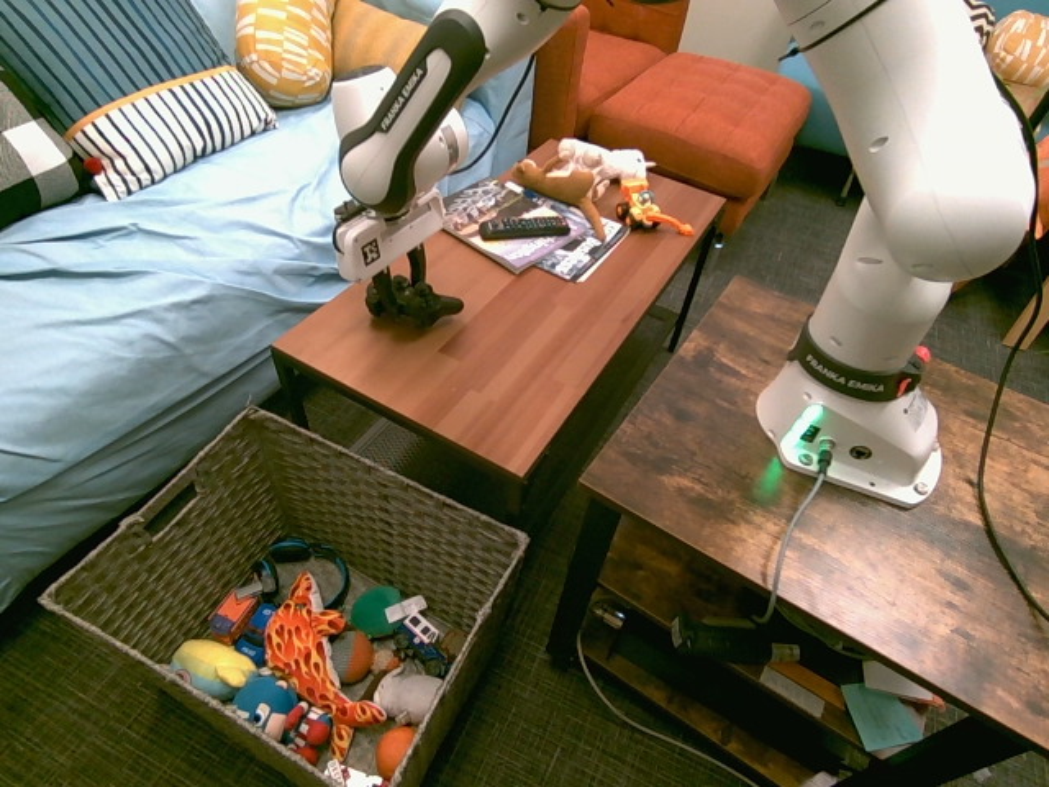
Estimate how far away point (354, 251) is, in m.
0.871
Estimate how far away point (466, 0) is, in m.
0.609
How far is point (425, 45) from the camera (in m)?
0.629
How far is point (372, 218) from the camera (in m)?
0.887
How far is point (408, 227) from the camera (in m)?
0.942
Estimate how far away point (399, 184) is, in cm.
72.4
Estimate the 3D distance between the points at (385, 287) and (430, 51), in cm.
39.1
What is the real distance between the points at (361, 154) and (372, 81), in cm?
12.6
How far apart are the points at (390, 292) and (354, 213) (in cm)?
13.8
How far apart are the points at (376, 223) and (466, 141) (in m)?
0.173
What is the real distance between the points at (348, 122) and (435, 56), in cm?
21.3
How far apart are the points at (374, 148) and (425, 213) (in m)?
0.257
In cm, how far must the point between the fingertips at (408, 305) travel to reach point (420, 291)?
3.0
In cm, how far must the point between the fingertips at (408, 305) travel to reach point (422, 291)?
3.2
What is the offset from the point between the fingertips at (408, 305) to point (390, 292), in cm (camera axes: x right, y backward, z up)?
-1.6, 6.2, 1.1
